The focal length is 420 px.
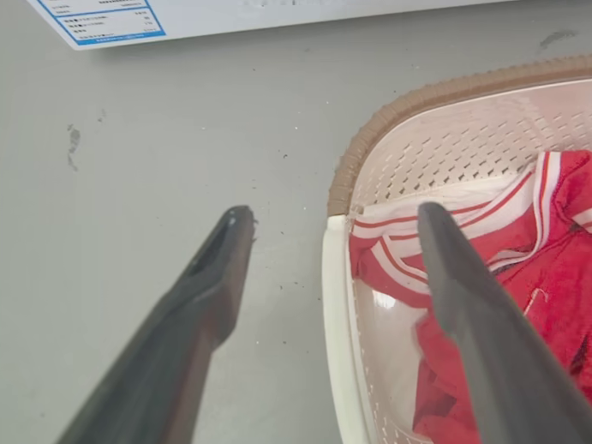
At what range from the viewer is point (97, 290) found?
0.36 meters

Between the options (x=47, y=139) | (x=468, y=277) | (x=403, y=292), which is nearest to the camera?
(x=468, y=277)

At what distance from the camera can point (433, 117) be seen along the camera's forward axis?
0.23m

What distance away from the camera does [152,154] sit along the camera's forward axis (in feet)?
1.26

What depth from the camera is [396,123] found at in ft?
0.73

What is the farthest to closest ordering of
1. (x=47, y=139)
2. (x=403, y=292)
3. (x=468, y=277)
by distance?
(x=47, y=139)
(x=403, y=292)
(x=468, y=277)

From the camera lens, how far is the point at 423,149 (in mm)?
262

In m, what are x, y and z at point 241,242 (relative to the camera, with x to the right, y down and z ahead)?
(-0.012, 0.004, 0.099)

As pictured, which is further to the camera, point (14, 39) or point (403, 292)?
point (14, 39)

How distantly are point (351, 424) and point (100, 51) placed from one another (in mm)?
395

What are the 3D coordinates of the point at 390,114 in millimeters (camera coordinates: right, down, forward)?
(51, -59, 221)

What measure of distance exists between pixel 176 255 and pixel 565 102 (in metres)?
0.31

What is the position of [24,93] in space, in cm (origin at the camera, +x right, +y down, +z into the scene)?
(-25.0, -11.9, 40.5)

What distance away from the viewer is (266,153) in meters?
0.38

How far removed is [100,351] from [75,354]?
2.0 centimetres

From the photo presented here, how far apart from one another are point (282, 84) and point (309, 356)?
9.38 inches

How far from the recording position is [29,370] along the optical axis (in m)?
0.36

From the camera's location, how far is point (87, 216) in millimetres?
378

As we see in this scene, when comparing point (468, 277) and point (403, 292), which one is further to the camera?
point (403, 292)

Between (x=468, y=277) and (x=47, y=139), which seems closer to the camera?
(x=468, y=277)

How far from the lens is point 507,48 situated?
0.37 meters

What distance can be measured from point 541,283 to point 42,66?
47.3 cm

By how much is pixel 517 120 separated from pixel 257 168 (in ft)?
0.70
